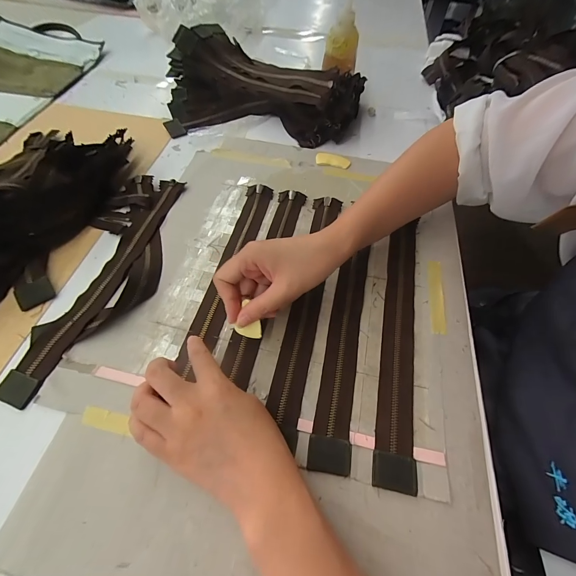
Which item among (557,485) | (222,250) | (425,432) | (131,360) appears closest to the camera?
(557,485)

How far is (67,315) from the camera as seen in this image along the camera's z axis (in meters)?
0.31

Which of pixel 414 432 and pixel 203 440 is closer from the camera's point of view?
pixel 203 440

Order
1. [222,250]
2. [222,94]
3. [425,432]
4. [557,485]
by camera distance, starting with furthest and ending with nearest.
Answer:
[222,94] → [222,250] → [425,432] → [557,485]

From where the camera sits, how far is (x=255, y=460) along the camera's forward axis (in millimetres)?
211

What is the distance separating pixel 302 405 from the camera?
10.79 inches

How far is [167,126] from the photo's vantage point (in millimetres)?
487

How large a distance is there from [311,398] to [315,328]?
0.07 meters

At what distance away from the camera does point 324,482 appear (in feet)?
0.80

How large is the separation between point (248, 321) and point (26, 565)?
0.23m

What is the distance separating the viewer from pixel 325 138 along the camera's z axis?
1.592 ft

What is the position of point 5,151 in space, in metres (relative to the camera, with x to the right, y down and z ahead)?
(-0.423, -0.204, 0.440)

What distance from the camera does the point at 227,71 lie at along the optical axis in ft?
1.68

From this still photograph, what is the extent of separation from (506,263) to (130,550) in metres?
0.88

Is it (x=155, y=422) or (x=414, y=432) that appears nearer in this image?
(x=155, y=422)

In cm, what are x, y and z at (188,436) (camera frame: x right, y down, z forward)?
(-7.3, 11.0, 21.7)

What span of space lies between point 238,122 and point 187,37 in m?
0.17

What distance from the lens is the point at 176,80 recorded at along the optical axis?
0.51 meters

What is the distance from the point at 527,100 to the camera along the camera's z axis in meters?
0.27

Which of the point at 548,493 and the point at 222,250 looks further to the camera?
the point at 222,250

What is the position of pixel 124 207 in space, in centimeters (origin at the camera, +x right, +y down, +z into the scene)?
(-21.9, -10.9, 39.5)

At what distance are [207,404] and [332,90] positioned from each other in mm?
451

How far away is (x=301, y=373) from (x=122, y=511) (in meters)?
0.18
